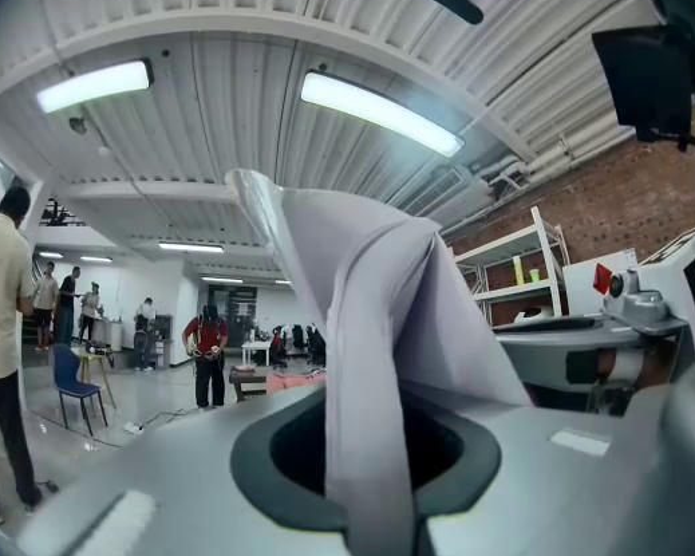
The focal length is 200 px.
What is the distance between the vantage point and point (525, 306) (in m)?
1.633

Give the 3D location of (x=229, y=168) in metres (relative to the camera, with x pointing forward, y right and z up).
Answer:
(2.005, -1.371, 1.269)

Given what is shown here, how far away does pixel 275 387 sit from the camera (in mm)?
1238

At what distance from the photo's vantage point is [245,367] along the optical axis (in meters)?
2.265

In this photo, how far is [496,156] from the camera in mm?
1663

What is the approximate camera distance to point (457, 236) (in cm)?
266.1

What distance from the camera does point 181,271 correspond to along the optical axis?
4.433 m

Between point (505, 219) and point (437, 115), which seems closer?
point (437, 115)

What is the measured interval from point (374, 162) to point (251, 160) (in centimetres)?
135.2

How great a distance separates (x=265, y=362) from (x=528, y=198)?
18.210ft

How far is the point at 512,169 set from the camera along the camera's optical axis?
1.465 m

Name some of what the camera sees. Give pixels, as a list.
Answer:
- brick wall (587, 204)

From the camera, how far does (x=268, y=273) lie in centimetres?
538.2

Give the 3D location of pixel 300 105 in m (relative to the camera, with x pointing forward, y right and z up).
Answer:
(1.365, -0.403, 1.434)

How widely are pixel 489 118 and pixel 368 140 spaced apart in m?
1.085

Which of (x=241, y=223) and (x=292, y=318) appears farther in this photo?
(x=292, y=318)

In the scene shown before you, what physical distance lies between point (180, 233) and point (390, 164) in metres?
4.105
